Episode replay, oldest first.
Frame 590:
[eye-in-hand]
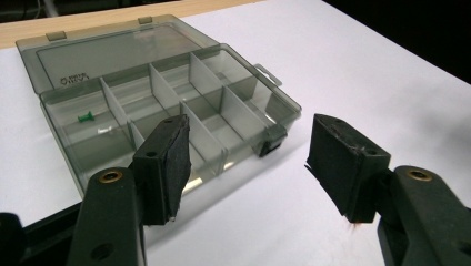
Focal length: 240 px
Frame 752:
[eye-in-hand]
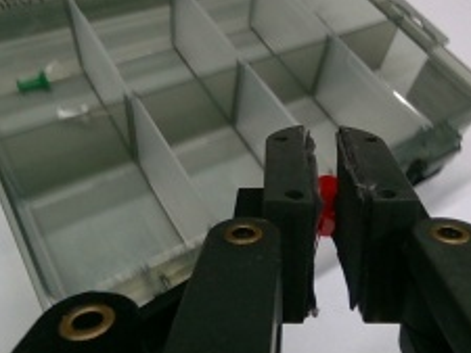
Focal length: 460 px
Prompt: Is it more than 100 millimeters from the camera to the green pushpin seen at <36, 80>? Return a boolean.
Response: true

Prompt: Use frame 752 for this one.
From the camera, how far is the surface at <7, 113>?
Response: approximately 212 millimeters

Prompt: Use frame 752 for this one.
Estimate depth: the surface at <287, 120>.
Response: approximately 176 millimeters

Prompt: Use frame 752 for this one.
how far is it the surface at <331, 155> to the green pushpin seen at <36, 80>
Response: approximately 142 millimeters

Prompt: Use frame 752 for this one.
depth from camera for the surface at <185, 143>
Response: approximately 212 millimeters

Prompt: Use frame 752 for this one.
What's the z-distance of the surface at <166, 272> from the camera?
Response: approximately 136 millimeters

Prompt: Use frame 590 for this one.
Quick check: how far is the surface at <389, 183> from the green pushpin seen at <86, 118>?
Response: approximately 253 millimeters

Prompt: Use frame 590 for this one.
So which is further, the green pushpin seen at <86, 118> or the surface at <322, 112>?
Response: the surface at <322, 112>

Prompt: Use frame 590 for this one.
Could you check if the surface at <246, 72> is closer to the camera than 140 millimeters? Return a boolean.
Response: false

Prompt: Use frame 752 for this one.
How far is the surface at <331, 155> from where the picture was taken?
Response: approximately 218 millimeters

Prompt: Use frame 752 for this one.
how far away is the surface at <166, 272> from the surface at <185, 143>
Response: approximately 87 millimeters

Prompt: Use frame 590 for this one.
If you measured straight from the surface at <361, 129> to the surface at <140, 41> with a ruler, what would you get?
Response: approximately 308 millimeters

